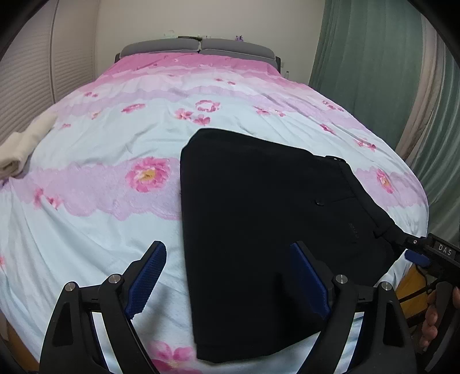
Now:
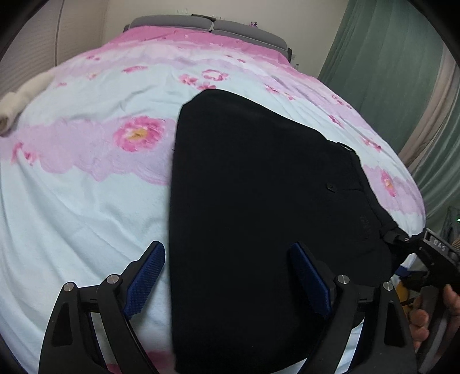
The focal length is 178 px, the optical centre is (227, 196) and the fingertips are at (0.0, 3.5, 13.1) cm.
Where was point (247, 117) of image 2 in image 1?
[238, 150]
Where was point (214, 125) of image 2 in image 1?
[210, 163]
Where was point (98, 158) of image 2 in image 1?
[116, 200]
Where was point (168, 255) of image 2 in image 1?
[185, 274]
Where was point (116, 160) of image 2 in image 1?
[132, 200]
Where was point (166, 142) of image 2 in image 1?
[173, 180]
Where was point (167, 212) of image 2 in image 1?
[181, 241]
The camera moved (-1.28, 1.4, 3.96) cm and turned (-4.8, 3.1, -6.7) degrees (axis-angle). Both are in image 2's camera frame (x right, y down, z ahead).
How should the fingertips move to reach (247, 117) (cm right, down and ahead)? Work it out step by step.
Match in image 1: (238, 150)
Lens distortion: too large to triangulate
Depth by eye ~ 21.9 cm
Right of the camera ~ 2.6 cm
Down from the camera ~ -10.4 cm
From the fingertips = (right, down, depth) - fingertips = (2.6, -10.4, 21.9) - (0.0, 3.5, 13.1) = (2.6, -13.9, 8.8) cm
Between the fingers? no
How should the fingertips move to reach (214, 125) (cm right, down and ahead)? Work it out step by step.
Match in image 1: (210, 163)
Lens distortion: too large to triangulate
Depth by eye ~ 19.8 cm
Right of the camera ~ -1.6 cm
Down from the camera ~ -8.3 cm
From the fingertips = (right, down, depth) - fingertips = (-1.6, -8.3, 19.8) - (0.0, 3.5, 13.1) = (-1.6, -11.8, 6.7) cm
Between the fingers? no
